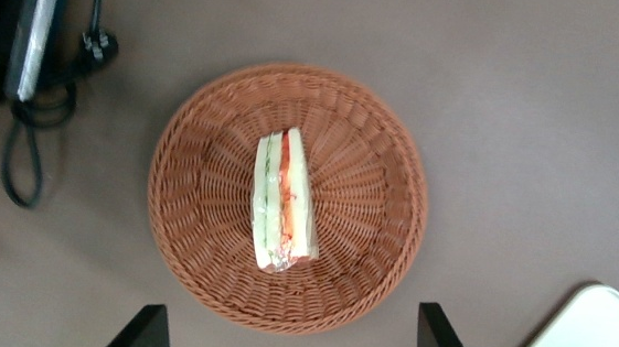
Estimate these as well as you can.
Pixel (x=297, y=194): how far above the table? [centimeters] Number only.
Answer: 9
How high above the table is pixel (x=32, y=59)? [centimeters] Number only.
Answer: 12
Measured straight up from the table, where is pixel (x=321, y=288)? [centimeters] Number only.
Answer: 2
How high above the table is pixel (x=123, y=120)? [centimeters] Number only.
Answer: 0
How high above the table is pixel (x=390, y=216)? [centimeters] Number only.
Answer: 2
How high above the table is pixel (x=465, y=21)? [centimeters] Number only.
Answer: 0
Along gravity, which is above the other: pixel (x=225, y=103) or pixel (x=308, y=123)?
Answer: pixel (x=225, y=103)
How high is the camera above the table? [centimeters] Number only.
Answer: 49
